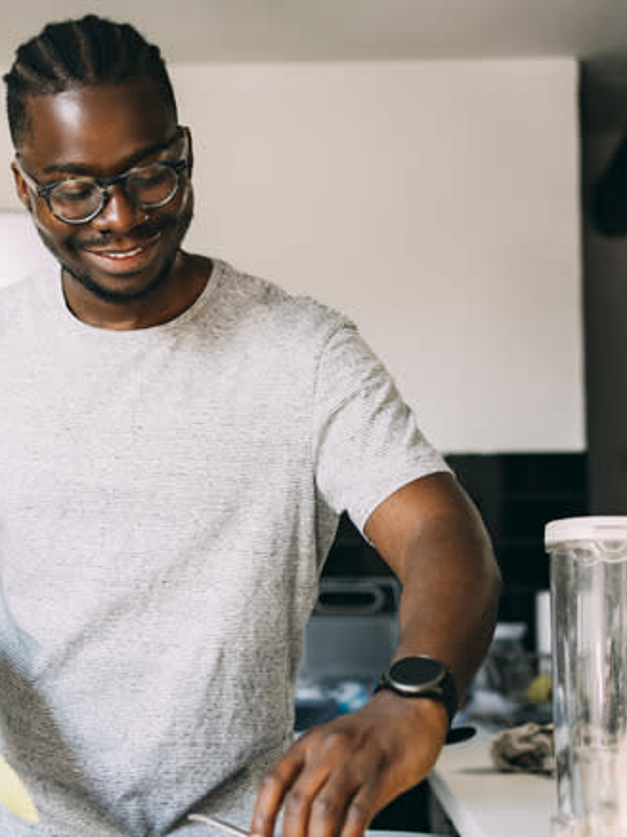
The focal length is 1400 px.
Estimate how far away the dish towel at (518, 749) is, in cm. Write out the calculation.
Edge pixels: (489, 749), (555, 750)
Actual size ≈ 10.1 cm
Apparent size = √((555 - 489)² + (750 - 749)²) = 66 px
Depth = focal length · actual size / apparent size = 1400 · 10.1 / 66 = 214.2 cm
